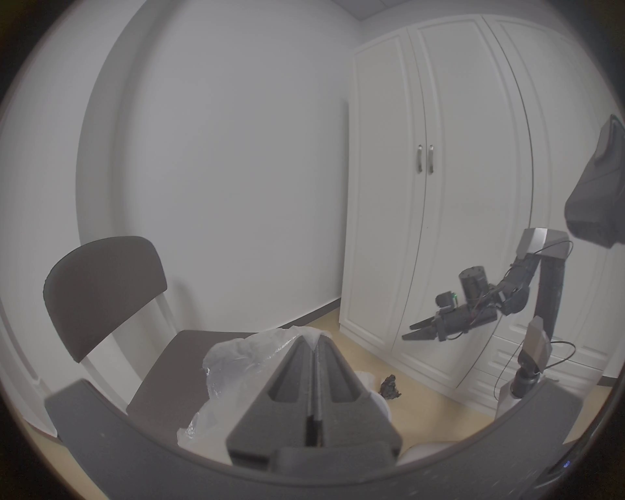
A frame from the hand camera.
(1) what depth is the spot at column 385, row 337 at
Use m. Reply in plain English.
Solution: The z-distance from the camera to the spot at column 385, row 337 is 0.81 m.
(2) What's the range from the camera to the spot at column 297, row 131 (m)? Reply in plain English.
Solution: The depth of the spot at column 297, row 131 is 0.81 m.
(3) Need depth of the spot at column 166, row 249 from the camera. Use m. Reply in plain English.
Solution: The spot at column 166, row 249 is at a depth of 0.56 m.
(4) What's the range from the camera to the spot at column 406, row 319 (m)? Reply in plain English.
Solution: The spot at column 406, row 319 is at a depth of 0.71 m.
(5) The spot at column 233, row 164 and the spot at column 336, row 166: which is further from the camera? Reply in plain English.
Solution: Looking at the spot at column 233, row 164 and the spot at column 336, row 166, the one further back is the spot at column 336, row 166.
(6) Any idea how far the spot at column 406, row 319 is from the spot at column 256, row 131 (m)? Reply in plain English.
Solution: The 3D distance between the spot at column 406, row 319 and the spot at column 256, row 131 comes to 1.14 m.
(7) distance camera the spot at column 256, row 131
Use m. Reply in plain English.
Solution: The spot at column 256, row 131 is at a depth of 0.68 m.
